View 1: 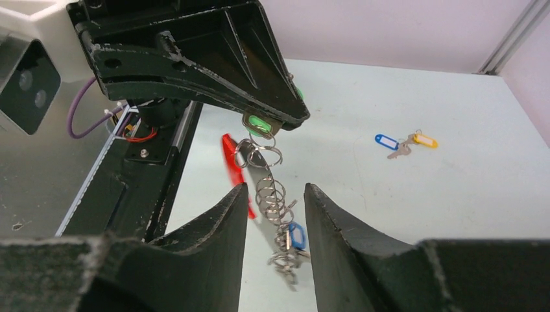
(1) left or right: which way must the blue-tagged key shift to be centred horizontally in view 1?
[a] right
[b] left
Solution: [b]
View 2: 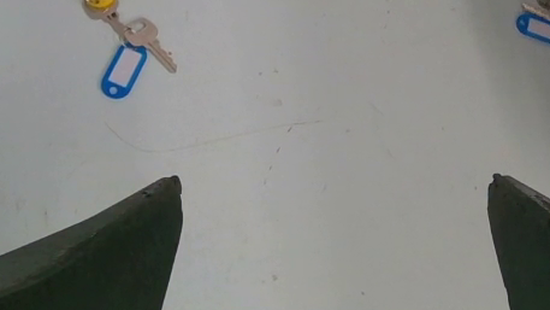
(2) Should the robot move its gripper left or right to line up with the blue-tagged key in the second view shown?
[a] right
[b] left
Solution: [b]
